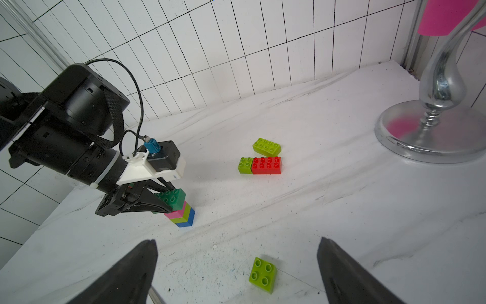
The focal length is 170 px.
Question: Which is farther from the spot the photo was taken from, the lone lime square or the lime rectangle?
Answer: lime rectangle

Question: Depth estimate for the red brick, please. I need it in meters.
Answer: 0.371

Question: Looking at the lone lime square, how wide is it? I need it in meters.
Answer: 0.035

